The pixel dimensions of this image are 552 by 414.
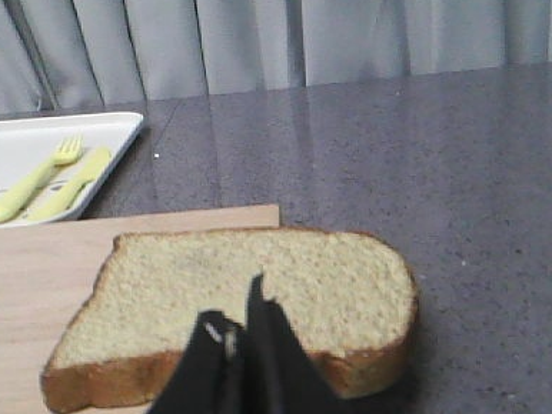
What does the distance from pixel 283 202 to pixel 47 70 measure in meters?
0.42

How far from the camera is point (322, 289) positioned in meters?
0.30

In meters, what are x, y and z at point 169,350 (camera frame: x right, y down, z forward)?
(-0.040, 0.053, 0.263)

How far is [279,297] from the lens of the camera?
0.29 meters

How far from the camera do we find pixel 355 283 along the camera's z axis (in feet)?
0.98

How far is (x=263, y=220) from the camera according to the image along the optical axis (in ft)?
1.33

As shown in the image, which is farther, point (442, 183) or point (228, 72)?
point (228, 72)

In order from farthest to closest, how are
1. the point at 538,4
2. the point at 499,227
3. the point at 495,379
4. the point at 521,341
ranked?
the point at 538,4, the point at 499,227, the point at 521,341, the point at 495,379

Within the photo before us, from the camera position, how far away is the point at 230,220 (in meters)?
0.41

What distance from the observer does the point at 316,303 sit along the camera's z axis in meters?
0.29

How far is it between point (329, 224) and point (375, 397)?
0.537 ft

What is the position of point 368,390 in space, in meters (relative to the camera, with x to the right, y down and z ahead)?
(0.033, 0.066, 0.261)

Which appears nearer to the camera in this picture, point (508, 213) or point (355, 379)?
point (355, 379)

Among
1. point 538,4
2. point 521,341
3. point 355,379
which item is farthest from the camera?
point 538,4

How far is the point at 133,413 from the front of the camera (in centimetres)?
26.3

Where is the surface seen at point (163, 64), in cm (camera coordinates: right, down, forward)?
(-12.5, -15.8, 76.9)

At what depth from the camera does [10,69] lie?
2.506 feet

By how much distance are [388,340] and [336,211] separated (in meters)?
0.19

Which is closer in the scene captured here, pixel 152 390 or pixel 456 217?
pixel 152 390

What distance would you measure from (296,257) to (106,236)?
13.6cm

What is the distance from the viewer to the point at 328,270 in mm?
310

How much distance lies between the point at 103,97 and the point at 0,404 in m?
0.56

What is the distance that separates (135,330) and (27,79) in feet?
1.86
